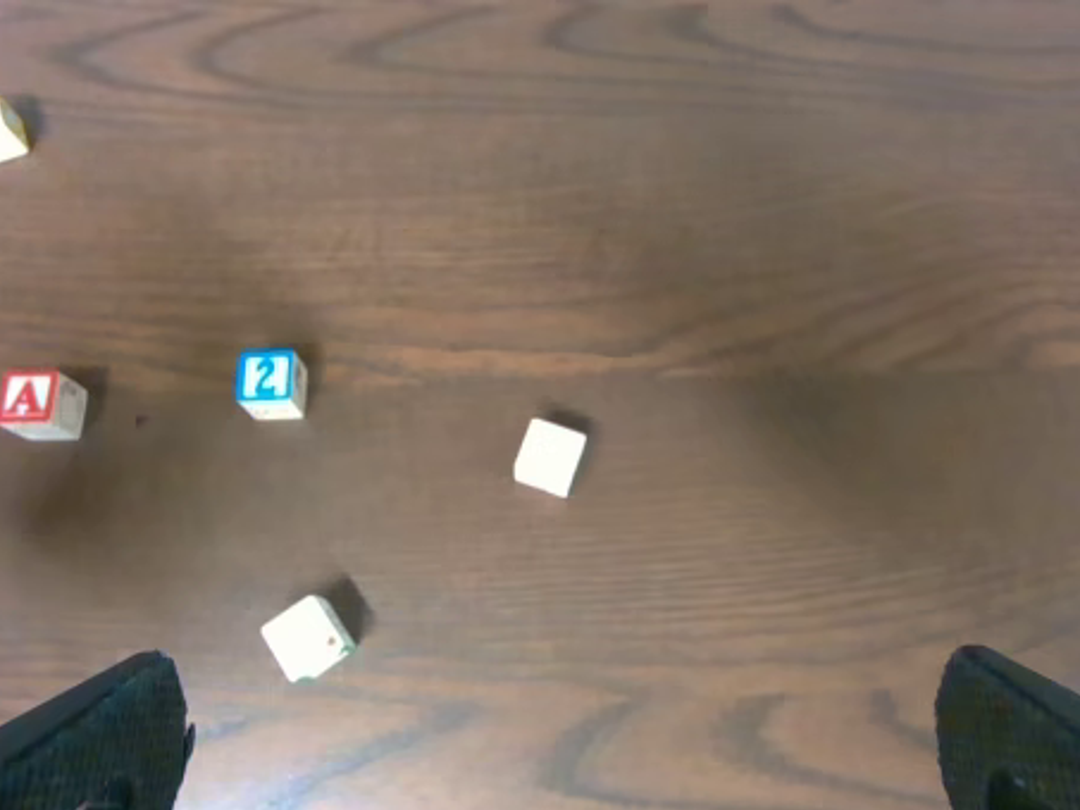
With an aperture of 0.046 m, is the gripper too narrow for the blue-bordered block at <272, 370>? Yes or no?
no

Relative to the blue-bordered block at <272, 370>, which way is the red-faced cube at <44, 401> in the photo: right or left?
left

